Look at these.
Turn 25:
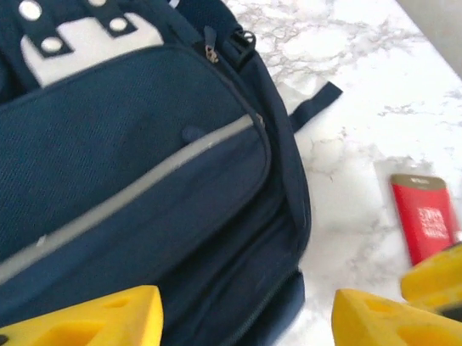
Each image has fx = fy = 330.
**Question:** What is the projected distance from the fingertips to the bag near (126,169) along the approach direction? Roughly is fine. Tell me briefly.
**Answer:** 14 centimetres in the pointing direction.

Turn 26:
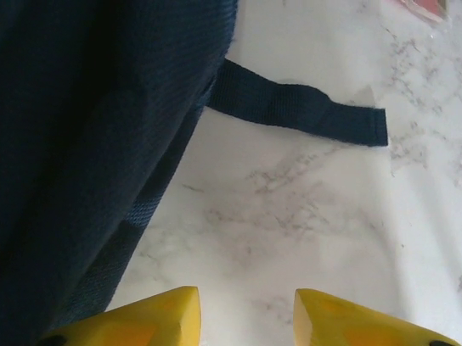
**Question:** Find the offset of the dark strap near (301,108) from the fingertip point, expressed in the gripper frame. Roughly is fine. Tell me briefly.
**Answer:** 3 centimetres right, 3 centimetres up and 10 centimetres forward, gripper frame.

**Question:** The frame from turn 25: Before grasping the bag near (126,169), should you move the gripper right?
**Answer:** No

